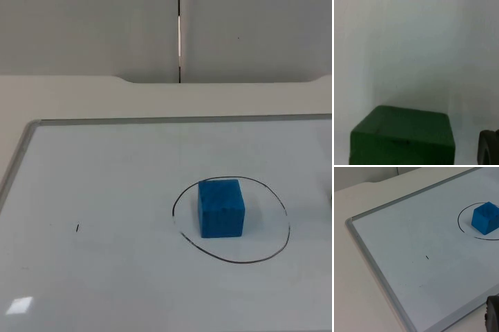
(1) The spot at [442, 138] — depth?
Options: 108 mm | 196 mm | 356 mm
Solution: 108 mm
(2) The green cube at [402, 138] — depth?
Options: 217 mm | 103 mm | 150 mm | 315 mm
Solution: 103 mm
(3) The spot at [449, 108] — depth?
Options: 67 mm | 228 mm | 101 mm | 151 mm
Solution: 151 mm
